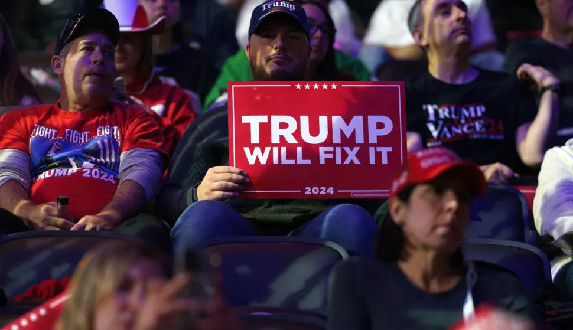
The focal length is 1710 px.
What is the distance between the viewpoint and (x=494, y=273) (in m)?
4.82

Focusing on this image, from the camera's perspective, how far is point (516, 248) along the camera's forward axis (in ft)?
19.9

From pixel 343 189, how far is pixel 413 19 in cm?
385

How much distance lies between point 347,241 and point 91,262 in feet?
9.35

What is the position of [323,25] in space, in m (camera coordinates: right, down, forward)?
(0.21, -0.80, 9.73)

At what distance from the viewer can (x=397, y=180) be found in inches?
193

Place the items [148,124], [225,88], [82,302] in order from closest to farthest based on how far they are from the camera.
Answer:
[82,302] < [148,124] < [225,88]

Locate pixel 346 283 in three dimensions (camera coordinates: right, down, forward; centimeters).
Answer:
(16, 32, 468)

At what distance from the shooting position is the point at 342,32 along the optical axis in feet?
43.4

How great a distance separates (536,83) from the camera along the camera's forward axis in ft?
30.4

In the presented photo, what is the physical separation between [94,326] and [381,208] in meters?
3.85

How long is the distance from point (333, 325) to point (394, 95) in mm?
2463

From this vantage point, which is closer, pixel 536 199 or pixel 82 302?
pixel 82 302

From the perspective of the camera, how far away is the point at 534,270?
595cm

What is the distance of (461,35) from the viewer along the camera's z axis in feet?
31.9

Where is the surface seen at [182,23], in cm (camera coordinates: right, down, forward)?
(-72, -97, 1175)

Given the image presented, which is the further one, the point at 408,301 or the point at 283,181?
the point at 283,181

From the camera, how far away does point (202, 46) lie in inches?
534

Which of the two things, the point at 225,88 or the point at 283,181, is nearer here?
the point at 283,181

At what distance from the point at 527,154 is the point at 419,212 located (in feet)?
13.4

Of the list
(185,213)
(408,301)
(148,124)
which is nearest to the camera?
(408,301)

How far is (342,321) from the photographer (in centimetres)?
461

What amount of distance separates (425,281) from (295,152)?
81.0 inches
